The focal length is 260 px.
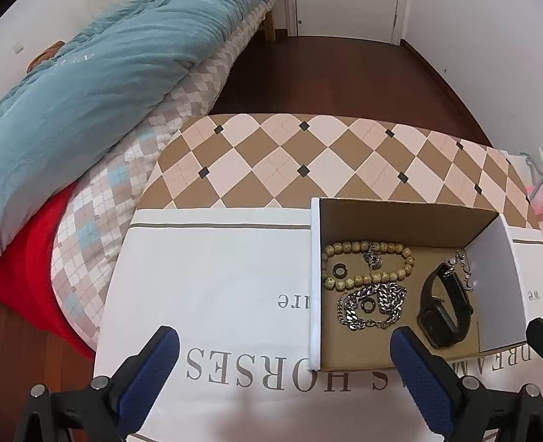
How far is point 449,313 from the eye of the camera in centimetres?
19.0

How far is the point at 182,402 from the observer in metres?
0.175

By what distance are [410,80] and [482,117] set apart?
22.22 inches

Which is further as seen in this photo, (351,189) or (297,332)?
(351,189)

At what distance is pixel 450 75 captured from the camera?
3.541ft

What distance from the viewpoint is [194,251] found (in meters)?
0.253

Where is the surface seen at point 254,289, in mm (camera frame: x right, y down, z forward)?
(-15, 62, 226)

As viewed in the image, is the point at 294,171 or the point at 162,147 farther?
the point at 162,147

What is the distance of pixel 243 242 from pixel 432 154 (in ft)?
0.917

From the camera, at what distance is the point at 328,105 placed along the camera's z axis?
3.664 ft

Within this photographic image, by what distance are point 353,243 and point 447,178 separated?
0.180 metres

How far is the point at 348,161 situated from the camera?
299 millimetres

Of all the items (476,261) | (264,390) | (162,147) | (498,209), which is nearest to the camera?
(264,390)

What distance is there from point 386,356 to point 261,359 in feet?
0.355

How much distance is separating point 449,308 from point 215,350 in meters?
0.224

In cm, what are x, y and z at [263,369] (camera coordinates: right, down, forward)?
(-0.8, 12.2, 18.8)

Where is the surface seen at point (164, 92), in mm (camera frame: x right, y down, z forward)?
(-182, -224, 373)

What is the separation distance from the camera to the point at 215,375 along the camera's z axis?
187 millimetres

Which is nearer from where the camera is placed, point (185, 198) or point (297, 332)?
point (297, 332)

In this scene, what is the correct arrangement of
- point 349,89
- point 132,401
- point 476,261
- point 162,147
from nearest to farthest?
point 132,401 < point 476,261 < point 162,147 < point 349,89

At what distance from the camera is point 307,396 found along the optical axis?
0.172 metres

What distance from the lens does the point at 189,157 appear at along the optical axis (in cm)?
33.0

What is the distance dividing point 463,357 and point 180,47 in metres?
0.565
